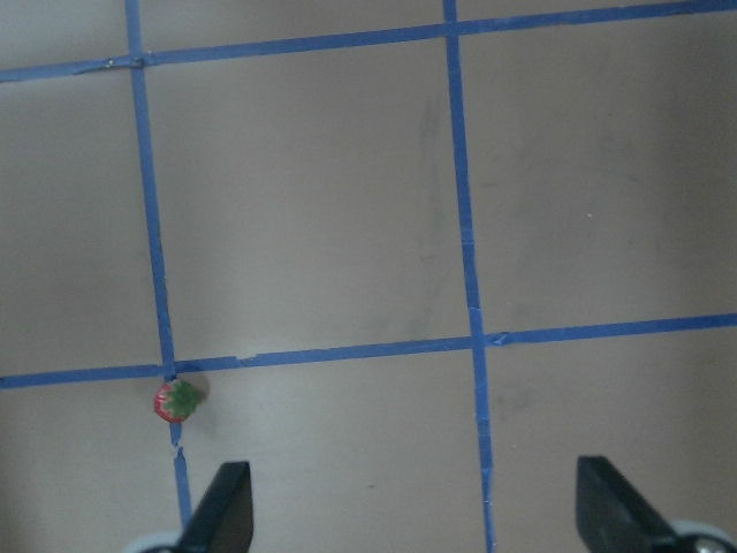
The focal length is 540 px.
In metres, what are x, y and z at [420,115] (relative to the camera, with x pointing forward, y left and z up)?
(0.408, -0.039, 0.124)

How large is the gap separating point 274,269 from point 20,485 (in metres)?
0.274

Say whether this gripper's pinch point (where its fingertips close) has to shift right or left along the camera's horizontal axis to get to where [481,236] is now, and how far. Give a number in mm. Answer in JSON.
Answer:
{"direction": "right", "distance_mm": 74}

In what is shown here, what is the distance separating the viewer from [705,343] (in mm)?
415

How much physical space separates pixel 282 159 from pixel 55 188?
0.588 feet

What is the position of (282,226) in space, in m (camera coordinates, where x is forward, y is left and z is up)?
(0.415, 0.068, 0.040)

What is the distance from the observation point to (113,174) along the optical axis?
41.4 cm

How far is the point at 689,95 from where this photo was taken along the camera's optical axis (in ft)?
1.322

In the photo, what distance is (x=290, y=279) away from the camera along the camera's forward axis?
0.417 meters

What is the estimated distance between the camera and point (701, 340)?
1.361 feet

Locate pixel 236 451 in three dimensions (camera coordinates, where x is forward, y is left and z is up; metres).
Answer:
(0.427, 0.107, -0.138)

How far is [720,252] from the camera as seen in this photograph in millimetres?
410

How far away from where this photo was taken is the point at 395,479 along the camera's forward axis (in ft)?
1.399

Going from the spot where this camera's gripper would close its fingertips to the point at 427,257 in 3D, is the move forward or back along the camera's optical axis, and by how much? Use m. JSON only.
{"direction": "forward", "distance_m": 0.254}

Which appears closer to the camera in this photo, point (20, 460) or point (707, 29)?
point (707, 29)

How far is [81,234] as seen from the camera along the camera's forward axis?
0.418m

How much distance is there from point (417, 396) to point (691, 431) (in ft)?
0.714

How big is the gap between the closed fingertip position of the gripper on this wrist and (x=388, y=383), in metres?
0.262

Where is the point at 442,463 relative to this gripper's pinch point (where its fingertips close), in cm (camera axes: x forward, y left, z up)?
(26.4, -4.6, -8.9)

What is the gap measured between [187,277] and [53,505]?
0.715 ft

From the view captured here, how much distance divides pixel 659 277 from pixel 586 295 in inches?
2.26

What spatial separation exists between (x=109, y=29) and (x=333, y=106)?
18.1cm

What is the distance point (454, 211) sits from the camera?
412 mm
